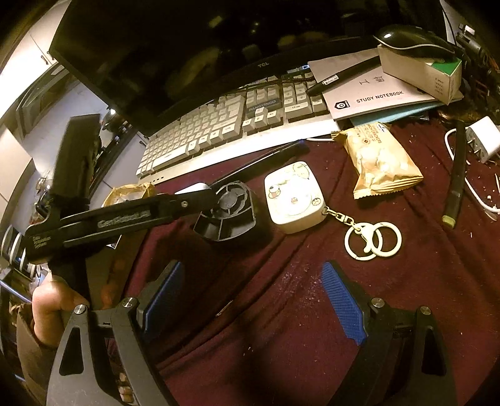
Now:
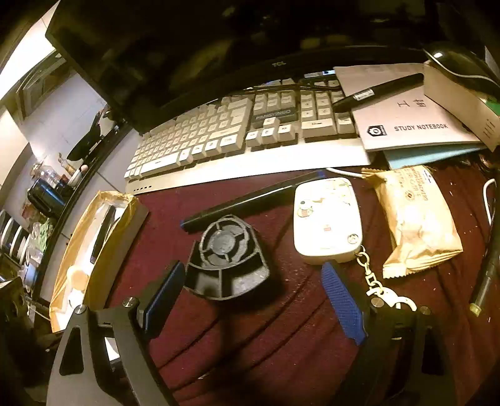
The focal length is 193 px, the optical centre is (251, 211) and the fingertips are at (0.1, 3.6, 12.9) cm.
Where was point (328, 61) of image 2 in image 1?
[304, 57]
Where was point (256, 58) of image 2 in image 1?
[244, 62]
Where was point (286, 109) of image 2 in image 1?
[272, 100]
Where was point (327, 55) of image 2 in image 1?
[302, 52]
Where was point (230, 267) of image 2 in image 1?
[230, 217]
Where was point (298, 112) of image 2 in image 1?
[282, 101]
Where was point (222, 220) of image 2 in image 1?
[230, 184]
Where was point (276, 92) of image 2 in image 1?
[263, 88]
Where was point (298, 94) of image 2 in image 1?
[281, 87]
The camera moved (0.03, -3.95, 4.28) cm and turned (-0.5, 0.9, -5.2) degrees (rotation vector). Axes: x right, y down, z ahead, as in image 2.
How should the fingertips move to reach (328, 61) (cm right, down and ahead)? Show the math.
Same point in image 1: (304, 57)
Lens distortion: too large to triangulate
Depth by eye ≈ 17.3 cm
Right of the camera ≈ 9.7 cm
Down from the camera ≈ -18.9 cm
From the fingertips = (right, down, depth) - fingertips = (9.7, -18.9, 17.3) - (0.1, 3.6, 12.9) = (9.6, -22.5, 4.4) cm
Between the fingers? no
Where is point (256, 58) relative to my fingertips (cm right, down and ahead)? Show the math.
Same point in image 1: (244, 62)
Lens distortion: too large to triangulate
Depth by eye ≈ 19.7 cm
Right of the camera ≈ 0.8 cm
Down from the camera ≈ -20.3 cm
From the fingertips = (right, down, depth) - fingertips = (0.8, -20.3, 19.7) - (0.1, 3.6, 12.9) = (0.7, -23.9, 6.8) cm
Between the fingers? no
